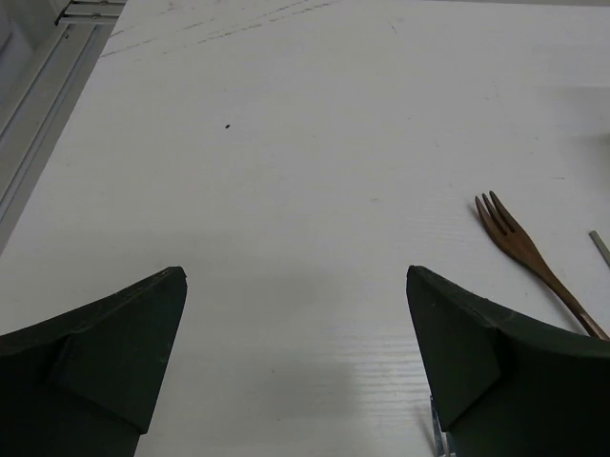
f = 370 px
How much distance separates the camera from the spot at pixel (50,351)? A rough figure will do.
Roughly 0.07 m from the viewpoint.

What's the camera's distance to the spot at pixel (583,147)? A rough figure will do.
Somewhere near 0.31 m.

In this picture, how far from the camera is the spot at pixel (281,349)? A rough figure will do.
About 0.21 m from the camera.

